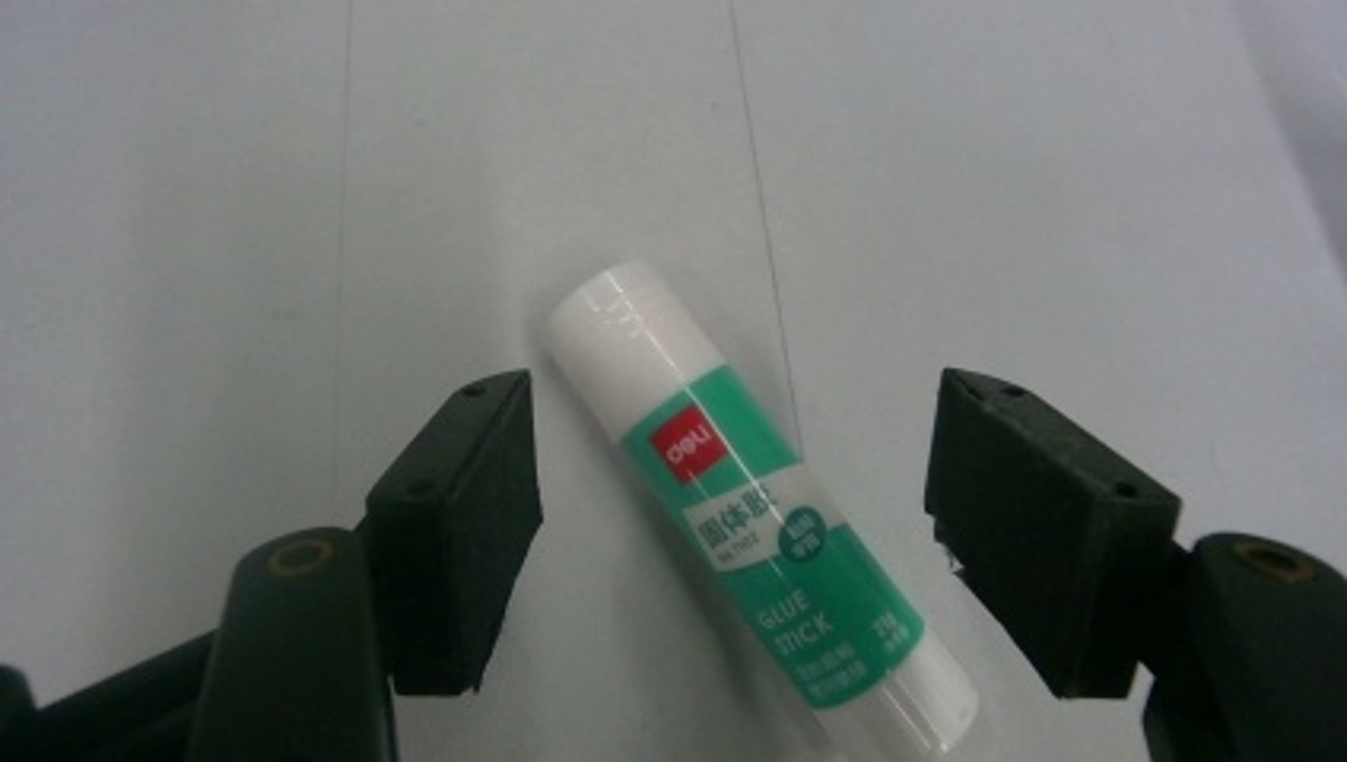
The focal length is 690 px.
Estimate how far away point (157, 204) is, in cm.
14.0
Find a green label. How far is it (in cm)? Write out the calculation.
Location: (748, 512)
Opposite edges: (668, 404), (876, 677)
Apparent size = sqrt((876 - 668)**2 + (677 - 404)**2) = 343 px
Physical size ~ 5.5 cm
Distance from the camera = focal length * physical size / apparent size = 690 * 5.5 / 343 = 11.1 cm
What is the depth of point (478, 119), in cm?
15.5
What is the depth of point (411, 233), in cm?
14.5
